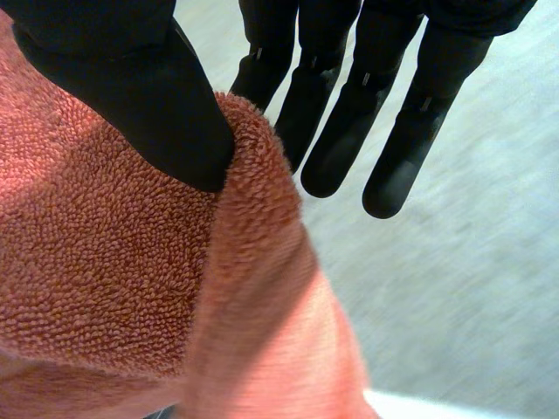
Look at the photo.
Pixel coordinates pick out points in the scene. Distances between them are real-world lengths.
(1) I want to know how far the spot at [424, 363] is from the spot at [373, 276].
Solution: 154 mm.
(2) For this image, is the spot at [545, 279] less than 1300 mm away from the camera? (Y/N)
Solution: Y.
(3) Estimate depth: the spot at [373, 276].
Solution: 570 mm.
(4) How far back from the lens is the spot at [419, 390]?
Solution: 530 mm.
